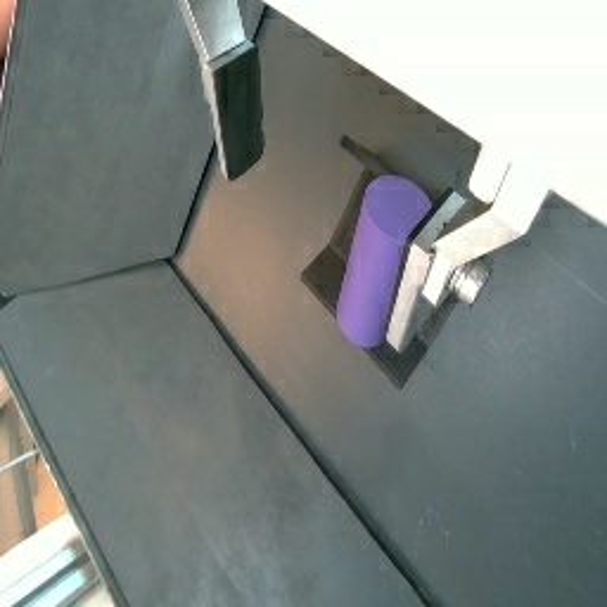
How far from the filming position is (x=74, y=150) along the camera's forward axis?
41.4 cm

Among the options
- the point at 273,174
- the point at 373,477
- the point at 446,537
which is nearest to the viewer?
the point at 446,537

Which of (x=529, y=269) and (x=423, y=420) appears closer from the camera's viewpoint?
(x=529, y=269)

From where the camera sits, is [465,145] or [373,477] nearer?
[465,145]

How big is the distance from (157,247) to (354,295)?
0.952 feet

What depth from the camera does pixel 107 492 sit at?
383 millimetres

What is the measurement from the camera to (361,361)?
0.367m

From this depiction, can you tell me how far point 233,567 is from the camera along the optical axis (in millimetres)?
356

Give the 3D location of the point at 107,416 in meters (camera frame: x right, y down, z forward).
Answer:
(-0.211, 0.095, 0.411)

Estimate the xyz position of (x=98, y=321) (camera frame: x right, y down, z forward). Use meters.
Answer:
(-0.245, 0.017, 0.454)

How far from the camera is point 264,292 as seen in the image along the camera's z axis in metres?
0.418

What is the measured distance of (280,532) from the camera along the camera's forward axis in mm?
367

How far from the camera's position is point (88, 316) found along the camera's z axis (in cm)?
45.7

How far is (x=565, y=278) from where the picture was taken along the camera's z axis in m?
0.279

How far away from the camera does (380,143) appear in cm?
34.1

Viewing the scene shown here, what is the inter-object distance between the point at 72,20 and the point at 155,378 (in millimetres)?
290

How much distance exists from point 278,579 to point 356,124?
0.334 meters

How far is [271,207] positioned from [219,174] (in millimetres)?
80

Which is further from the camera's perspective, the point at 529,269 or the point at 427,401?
the point at 427,401

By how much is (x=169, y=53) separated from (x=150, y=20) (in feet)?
0.090

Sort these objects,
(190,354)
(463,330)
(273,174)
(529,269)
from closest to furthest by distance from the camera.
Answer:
(529,269), (463,330), (273,174), (190,354)

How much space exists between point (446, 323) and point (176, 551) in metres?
0.305

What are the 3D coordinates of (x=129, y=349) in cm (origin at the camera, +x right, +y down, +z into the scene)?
(-20.0, 4.2, 44.0)
